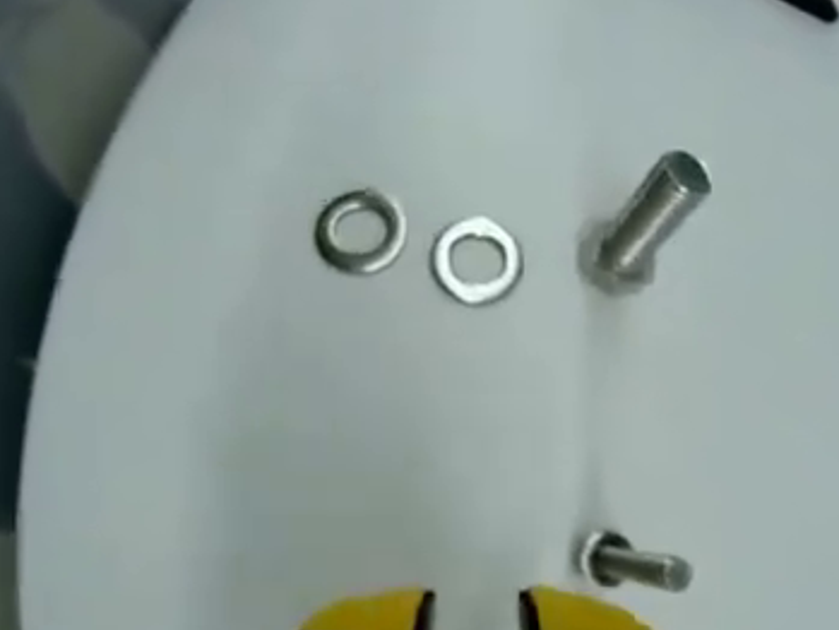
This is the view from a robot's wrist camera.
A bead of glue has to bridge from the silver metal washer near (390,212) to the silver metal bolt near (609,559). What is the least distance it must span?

roughly 12.1 centimeters

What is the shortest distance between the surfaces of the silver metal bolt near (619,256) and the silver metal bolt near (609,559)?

roughly 9.1 centimeters

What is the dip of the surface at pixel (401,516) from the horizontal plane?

roughly 0 degrees

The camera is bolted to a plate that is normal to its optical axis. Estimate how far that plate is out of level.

roughly 20 degrees

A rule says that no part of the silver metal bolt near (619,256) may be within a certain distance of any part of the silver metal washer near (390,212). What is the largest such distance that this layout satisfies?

roughly 7.1 centimeters

